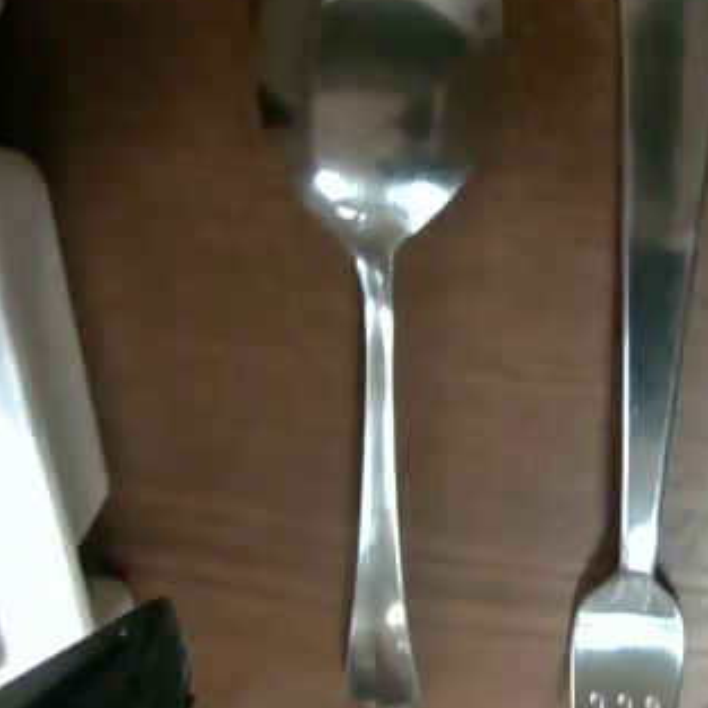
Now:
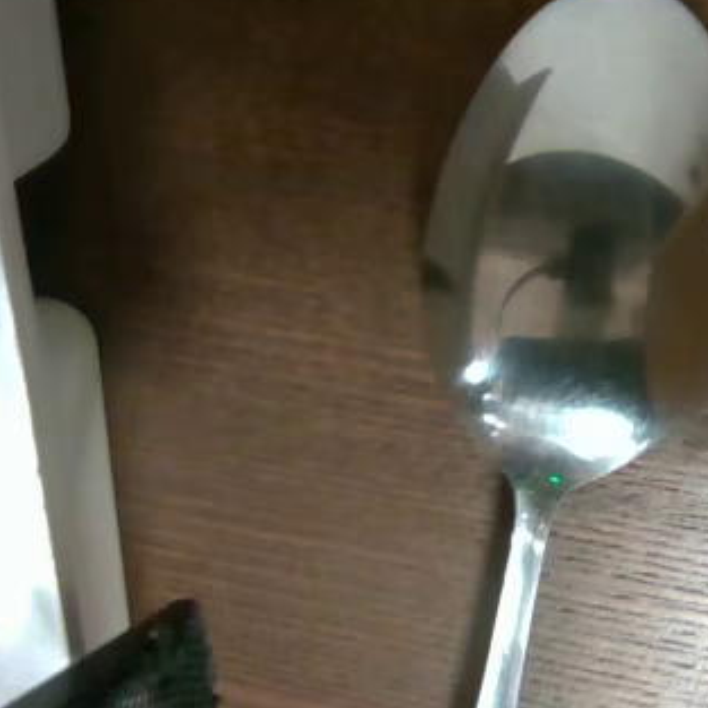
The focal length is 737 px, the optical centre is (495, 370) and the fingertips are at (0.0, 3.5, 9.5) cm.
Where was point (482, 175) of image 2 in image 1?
[302, 13]
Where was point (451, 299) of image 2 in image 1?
[293, 131]
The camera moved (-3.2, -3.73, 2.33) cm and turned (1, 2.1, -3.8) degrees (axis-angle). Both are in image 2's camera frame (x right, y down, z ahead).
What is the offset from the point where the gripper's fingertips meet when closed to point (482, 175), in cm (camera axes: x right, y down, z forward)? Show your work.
Match in image 1: (302, 13)
Lens distortion: small
Without the rotation = (302, 13) rotated by (-1, -2.1, 3.8) degrees = (298, 13)
Parallax in x = 298 - 482 = -184 px
Pixels from centre = 298 - 495 = -197 px
Depth = (focal length * move right - pixels from centre * move ahead) / parallax = (737 * (-3.2) - (-197) * 2.33) / (-184) = (-2358.4 - (-459.01)) / (-184) = -1899.39 / (-184) = 10.3 cm
Right of the camera = (x - centre x) * depth / focal length = (482 - 495) * 10.3 / 737 = -0.2 cm
Down from the camera = (y - centre y) * depth / focal length = (175 - 370) * 10.3 / 737 = -2.7 cm
Offset = (right, down, depth) - fingertips = (-0.2, -2.7, 10.3) - (0.0, 3.5, 9.5) = (-0.2, -6.2, 0.8) cm
If I closed now, would that point be between the fingertips? no
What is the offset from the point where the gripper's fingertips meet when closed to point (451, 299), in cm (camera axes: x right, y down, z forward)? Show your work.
Match in image 1: (293, 131)
Lens distortion: small
Without the rotation = (293, 131) rotated by (-1, -2.1, 3.8) degrees = (281, 129)
Parallax in x = 281 - 451 = -170 px
Pixels from centre = 281 - 495 = -214 px
Depth = (focal length * move right - pixels from centre * move ahead) / parallax = (737 * (-3.2) - (-214) * 2.33) / (-170) = (-2358.4 - (-498.62)) / (-170) = -1859.78 / (-170) = 10.9 cm
Right of the camera = (x - centre x) * depth / focal length = (451 - 495) * 10.9 / 737 = -0.7 cm
Down from the camera = (y - centre y) * depth / focal length = (299 - 370) * 10.9 / 737 = -1.1 cm
Offset = (right, down, depth) - fingertips = (-0.7, -1.1, 10.9) - (0.0, 3.5, 9.5) = (-0.7, -4.6, 1.4) cm
If I closed now, would that point be between the fingertips? no
